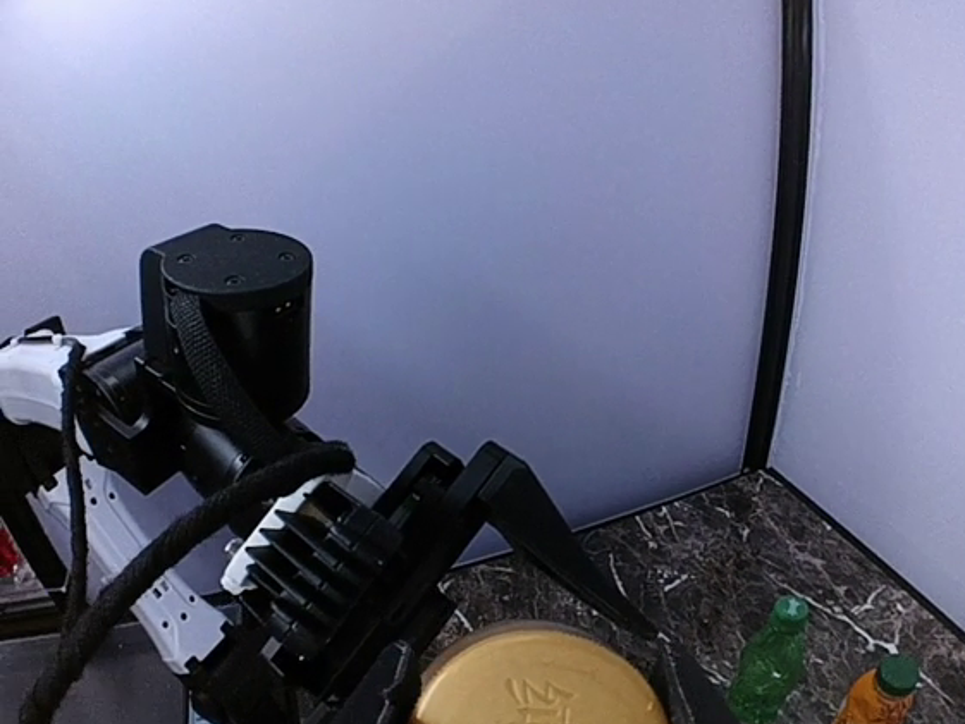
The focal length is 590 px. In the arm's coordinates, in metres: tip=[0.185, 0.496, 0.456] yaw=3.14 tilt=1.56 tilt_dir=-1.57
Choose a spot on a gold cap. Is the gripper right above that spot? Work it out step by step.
Gold cap: at (525, 702)
Spot straight below the gripper: (536, 672)
Offset right in the picture ≈ -0.001 m
Offset up in the picture ≈ -0.014 m
Picture right, in the arm's axes = (cos(yaw), sin(yaw)) = (cos(3.14), sin(3.14)) = (-1.000, 0.002)
Picture up, in the arm's axes = (-sin(yaw), cos(yaw)) = (-0.002, -1.000)
Move = offset right * picture right + offset up * picture up = -0.001 * (-1.000, 0.002) + (-0.014) * (-0.002, -1.000) = (0.001, 0.014) m
New position = tip + move = (0.185, 0.496) + (0.001, 0.014) = (0.186, 0.510) m
Distance to move = sqrt(0.001^2 + 0.014^2) = 0.014 m
Lined up (within 0.02 m)? 0.014 < 0.02, so yes
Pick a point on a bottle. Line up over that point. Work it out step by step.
Bottle: at (774, 656)
Spot straight below the gripper: (536, 672)
Offset right in the picture ≈ 0.196 m
Offset up in the picture ≈ 0.225 m
Picture right, in the arm's axes = (cos(yaw), sin(yaw)) = (cos(3.14), sin(3.14)) = (-1.000, 0.002)
Picture up, in the arm's axes = (-sin(yaw), cos(yaw)) = (-0.002, -1.000)
Move = offset right * picture right + offset up * picture up = 0.196 * (-1.000, 0.002) + 0.225 * (-0.002, -1.000) = (-0.196, -0.225) m
New position = tip + move = (0.185, 0.496) + (-0.196, -0.225) = (-0.011, 0.271) m
Distance to move = sqrt((-0.196)^2 + (-0.225)^2) = 0.298 m
Lined up already (within 0.02 m)? 0.298 >= 0.02, so no
